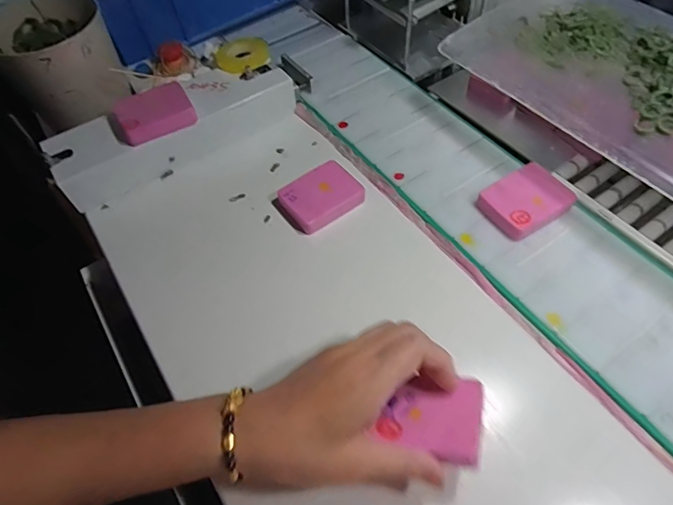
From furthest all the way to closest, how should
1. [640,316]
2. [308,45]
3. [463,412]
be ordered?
[308,45] > [640,316] > [463,412]

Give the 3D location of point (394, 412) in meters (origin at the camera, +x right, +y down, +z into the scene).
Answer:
(0.038, 0.105, 0.301)

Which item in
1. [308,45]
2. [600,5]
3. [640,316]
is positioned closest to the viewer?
[640,316]

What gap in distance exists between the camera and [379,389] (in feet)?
0.87

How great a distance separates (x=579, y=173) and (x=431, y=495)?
33.5cm

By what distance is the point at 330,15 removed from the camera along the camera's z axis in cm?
67.2

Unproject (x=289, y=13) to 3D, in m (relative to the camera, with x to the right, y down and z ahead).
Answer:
(-0.069, -0.352, 0.676)

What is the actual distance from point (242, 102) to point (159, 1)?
0.685 feet

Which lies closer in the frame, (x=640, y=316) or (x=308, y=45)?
(x=640, y=316)

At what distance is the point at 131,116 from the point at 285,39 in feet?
0.91

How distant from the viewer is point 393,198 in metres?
0.45

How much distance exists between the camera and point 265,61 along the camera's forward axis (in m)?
0.52

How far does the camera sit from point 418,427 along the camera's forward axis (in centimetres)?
28.8

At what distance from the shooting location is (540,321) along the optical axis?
1.189ft

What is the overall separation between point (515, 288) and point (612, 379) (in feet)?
0.30

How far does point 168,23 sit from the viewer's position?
1.941 ft

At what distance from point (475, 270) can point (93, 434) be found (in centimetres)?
30.8

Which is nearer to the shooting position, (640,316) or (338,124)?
(640,316)

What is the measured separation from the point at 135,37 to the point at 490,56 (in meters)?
0.43

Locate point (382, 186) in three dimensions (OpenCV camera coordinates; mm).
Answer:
(46, -65, 455)

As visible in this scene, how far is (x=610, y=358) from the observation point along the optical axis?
1.116 ft

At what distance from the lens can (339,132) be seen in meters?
0.50
